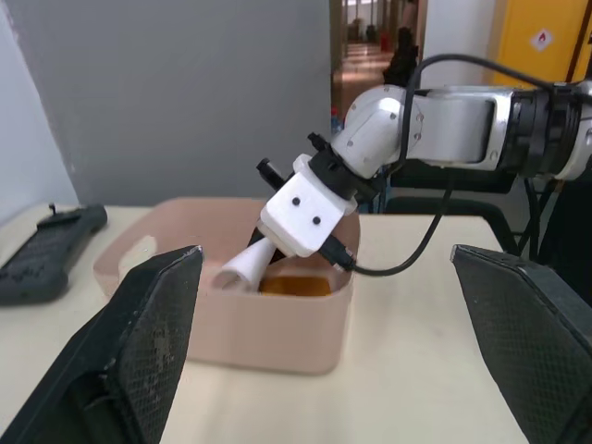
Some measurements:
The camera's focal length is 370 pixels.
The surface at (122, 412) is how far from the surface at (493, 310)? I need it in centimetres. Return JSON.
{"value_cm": 7.7}
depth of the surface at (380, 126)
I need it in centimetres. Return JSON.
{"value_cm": 26.9}
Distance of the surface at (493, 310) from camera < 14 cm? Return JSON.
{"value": true}
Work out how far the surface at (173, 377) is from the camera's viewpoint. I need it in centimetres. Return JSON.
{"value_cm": 7.6}
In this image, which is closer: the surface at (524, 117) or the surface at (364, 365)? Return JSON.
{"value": "surface at (524, 117)"}
